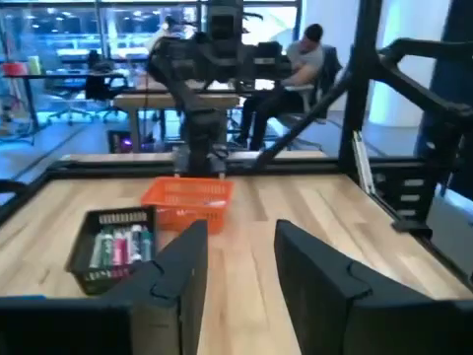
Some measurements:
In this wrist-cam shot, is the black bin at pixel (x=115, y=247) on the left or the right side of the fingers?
left
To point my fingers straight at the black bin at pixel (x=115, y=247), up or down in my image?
down
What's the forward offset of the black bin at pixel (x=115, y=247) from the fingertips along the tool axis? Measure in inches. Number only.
13
